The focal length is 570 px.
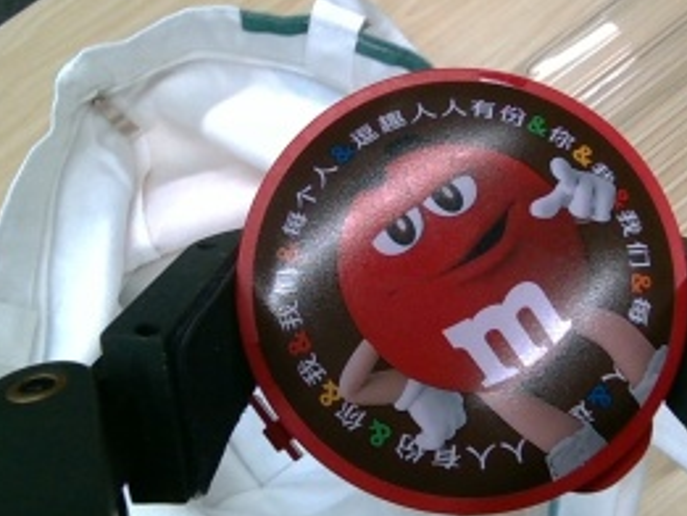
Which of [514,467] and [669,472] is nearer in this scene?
[514,467]

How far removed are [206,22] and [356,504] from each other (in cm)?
22.7

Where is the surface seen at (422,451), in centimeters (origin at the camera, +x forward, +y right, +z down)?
(7.2, 1.0, 2.5)

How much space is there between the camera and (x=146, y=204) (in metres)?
0.309

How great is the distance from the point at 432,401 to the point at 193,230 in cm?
25.2

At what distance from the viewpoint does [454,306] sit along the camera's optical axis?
7.4cm

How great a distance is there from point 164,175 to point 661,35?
0.950 feet

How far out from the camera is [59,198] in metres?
0.275

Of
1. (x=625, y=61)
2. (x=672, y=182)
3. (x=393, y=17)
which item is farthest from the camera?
(x=393, y=17)

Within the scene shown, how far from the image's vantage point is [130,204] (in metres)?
0.301

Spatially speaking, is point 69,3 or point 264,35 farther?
point 69,3

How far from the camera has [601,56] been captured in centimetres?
31.3

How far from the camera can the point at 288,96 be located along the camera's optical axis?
29.1 cm

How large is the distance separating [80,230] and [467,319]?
0.822ft

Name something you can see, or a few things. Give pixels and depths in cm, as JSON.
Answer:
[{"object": "round red tin", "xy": [464, 288], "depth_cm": 7.5}, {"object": "white bag", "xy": [172, 164], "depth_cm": 32.6}]

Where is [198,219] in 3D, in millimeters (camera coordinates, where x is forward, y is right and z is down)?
(307, -74, -20)

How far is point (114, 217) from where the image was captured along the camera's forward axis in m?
0.291

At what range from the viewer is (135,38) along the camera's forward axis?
277mm
